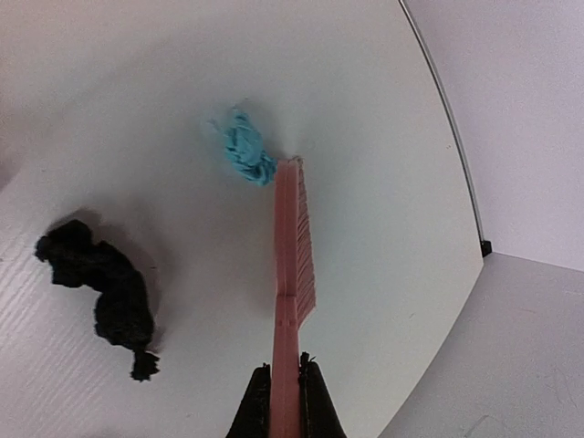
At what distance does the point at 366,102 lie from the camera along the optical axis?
0.827 ft

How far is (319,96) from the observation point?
0.733 feet

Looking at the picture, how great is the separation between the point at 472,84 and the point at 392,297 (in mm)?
281

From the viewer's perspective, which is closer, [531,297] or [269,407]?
[269,407]

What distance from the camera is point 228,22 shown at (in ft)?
0.571

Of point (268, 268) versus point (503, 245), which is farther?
point (503, 245)

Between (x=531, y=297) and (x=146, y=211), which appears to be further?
(x=531, y=297)

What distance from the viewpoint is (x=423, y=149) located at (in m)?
0.312

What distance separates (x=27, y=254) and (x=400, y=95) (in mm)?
324

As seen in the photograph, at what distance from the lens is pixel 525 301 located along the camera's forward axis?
401mm

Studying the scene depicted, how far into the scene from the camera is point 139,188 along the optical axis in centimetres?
16.0

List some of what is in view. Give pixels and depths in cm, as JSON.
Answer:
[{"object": "pink brush", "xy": [294, 246], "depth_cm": 13.2}]

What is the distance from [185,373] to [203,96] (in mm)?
180

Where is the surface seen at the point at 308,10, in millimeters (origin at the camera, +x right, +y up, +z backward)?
(18, 163, -207)

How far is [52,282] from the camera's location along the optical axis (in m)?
0.129

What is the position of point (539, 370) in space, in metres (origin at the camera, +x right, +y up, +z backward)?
(0.367, -0.217, -0.313)

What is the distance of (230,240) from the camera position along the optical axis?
0.646ft

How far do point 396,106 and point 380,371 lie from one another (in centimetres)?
29.0
